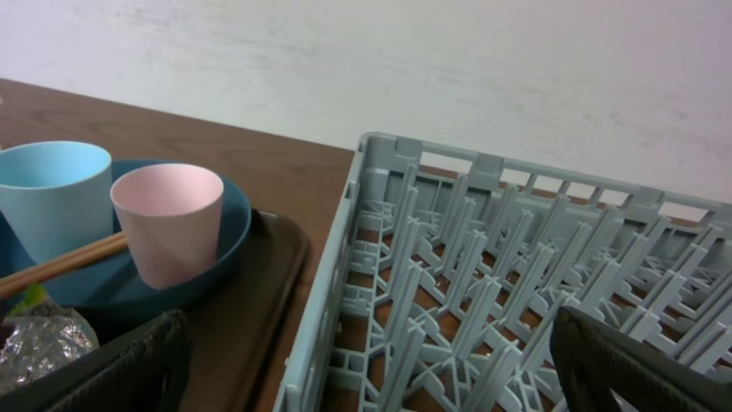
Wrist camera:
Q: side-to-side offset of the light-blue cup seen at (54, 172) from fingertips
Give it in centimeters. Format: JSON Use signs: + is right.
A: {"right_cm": -24.9}
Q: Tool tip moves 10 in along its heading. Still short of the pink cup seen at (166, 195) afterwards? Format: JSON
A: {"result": false}
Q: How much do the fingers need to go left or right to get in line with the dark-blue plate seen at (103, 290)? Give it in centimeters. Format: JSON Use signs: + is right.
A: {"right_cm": -20.1}
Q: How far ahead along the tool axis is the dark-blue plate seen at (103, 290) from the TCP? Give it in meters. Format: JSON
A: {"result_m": 0.158}
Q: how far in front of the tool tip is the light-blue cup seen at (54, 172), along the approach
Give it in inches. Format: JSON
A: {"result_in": 8.1}
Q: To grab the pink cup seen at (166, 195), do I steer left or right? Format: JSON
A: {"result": "left"}
